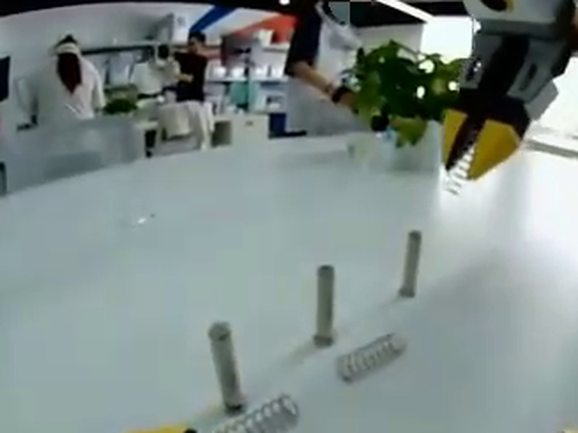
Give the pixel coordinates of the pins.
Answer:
(228, 364)

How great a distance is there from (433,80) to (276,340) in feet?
2.516

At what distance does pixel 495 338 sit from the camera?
24.4 centimetres

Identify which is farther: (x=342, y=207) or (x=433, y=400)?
(x=342, y=207)

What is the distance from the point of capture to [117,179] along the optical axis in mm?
887

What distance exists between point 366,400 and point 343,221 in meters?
0.333

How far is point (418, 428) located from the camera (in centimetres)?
17.4

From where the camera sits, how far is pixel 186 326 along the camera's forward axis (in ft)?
0.937

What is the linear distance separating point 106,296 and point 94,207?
379mm

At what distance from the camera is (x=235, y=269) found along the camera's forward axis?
0.380m

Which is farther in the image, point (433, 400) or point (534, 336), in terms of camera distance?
point (534, 336)

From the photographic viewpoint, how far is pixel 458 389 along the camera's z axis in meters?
0.198

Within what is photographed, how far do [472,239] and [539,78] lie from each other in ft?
0.924

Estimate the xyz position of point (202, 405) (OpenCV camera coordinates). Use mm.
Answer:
(-58, 110, 203)

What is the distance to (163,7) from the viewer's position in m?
4.173

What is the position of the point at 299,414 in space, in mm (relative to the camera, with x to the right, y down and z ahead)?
(1, 112, 194)

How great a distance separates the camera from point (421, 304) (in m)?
0.300
